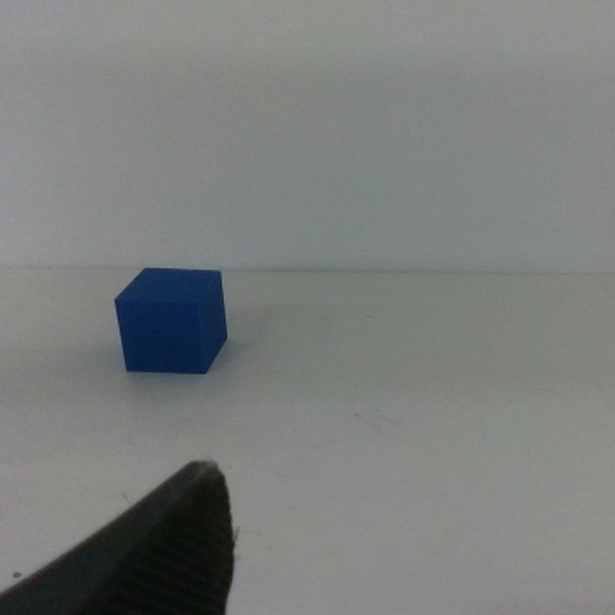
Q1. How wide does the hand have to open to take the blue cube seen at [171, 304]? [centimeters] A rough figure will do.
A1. 7 centimeters

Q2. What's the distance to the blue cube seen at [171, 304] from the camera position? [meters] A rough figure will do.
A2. 0.47 meters

